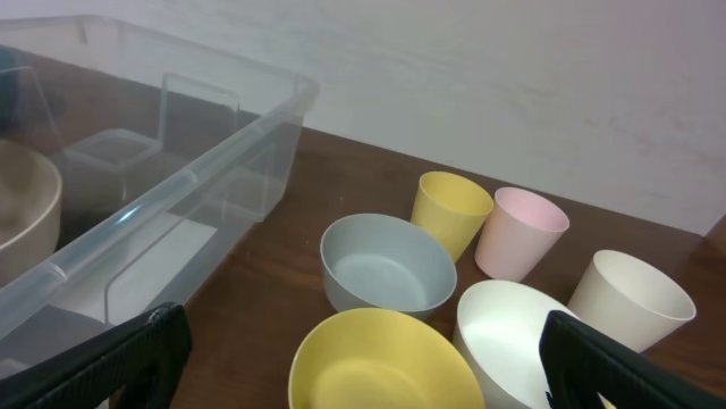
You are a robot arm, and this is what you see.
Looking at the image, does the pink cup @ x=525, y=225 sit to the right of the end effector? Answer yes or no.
yes
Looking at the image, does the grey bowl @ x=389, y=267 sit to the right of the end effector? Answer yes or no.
yes
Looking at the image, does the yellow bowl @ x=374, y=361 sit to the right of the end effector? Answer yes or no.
yes
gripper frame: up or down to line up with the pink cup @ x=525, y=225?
down
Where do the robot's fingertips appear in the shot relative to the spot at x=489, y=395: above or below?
above
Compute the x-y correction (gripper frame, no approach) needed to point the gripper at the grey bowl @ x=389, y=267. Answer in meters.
right: 0.028m / down: 0.140m
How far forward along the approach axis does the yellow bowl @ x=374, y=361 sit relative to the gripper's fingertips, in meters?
roughly 0.126m
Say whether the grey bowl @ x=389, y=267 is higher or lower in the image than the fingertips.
higher
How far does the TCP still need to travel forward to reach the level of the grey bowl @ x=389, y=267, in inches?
roughly 9.3in
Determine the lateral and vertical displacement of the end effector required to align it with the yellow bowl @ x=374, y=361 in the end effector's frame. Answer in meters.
right: 0.010m / down: 0.147m
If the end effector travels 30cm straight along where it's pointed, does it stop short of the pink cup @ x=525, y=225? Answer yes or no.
no
